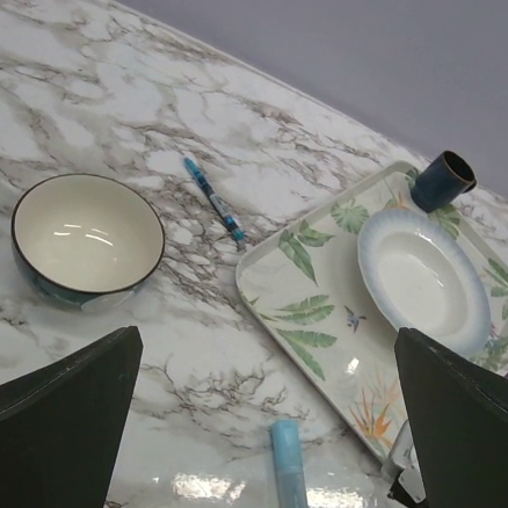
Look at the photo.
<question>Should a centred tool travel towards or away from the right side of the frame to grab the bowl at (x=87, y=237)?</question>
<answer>away from</answer>
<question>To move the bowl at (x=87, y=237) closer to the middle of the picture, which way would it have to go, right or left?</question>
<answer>right</answer>
